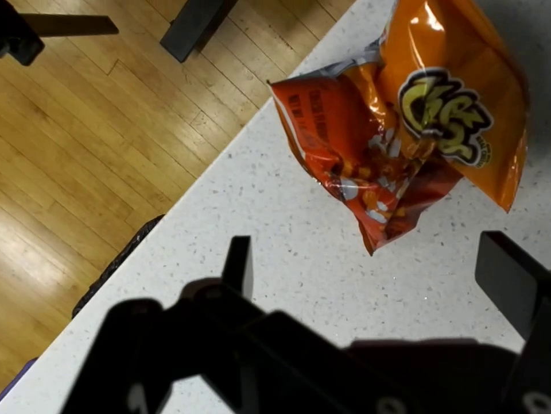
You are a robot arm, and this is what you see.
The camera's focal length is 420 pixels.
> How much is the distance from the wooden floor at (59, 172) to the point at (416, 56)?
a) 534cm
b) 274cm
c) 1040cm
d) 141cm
d
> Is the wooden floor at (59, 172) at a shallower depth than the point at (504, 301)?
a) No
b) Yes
a
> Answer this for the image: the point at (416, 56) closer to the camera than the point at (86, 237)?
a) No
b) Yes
b
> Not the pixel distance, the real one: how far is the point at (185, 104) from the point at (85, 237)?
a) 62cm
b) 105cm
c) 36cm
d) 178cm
a
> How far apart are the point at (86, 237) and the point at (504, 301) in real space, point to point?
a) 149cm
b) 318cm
a
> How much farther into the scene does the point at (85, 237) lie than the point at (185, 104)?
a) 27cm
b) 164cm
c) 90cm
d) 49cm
a
